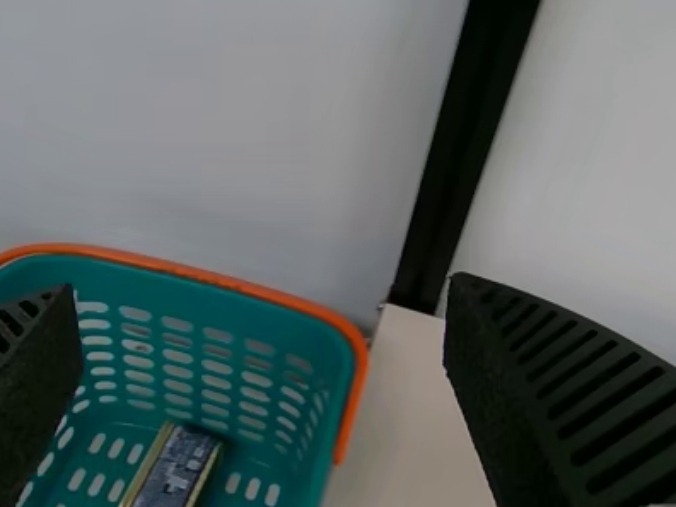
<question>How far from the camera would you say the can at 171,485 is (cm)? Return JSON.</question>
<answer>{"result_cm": 48.8}</answer>
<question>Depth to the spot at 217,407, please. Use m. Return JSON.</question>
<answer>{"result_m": 0.538}</answer>
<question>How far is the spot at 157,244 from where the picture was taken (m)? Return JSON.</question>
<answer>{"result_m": 0.632}</answer>
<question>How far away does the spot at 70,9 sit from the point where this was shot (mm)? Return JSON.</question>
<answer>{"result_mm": 497}</answer>
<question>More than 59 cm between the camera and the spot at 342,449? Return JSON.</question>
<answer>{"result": false}</answer>
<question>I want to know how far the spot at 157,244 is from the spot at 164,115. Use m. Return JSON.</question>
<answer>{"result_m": 0.144}</answer>
